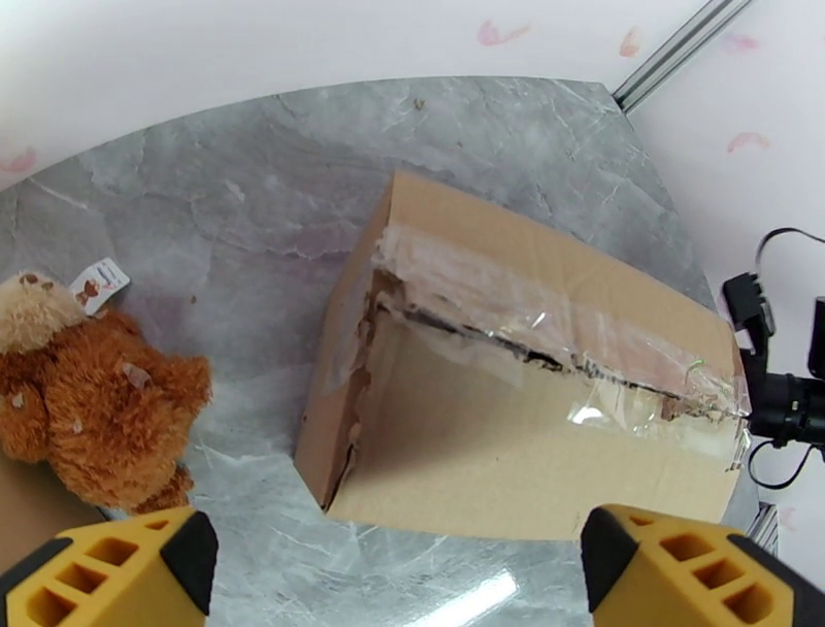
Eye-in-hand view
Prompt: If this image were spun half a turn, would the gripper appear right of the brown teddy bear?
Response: no

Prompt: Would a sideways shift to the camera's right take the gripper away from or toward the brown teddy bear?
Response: away from

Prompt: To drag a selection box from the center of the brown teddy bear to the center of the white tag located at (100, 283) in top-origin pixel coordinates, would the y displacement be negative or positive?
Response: negative

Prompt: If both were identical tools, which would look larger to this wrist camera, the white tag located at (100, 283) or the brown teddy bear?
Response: the brown teddy bear

